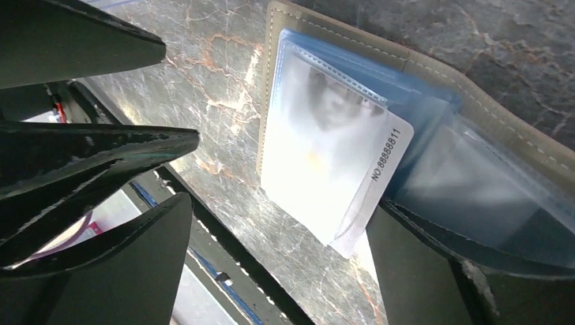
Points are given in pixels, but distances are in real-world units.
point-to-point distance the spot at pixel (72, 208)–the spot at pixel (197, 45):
112 millimeters.
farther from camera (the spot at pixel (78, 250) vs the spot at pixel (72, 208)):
The spot at pixel (72, 208).
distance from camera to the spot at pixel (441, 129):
115 millimeters.
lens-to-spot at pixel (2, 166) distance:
72 millimeters.
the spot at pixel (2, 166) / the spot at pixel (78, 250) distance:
25 millimeters.
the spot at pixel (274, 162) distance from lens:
169 millimeters.
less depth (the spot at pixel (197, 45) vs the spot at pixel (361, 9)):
The spot at pixel (361, 9).
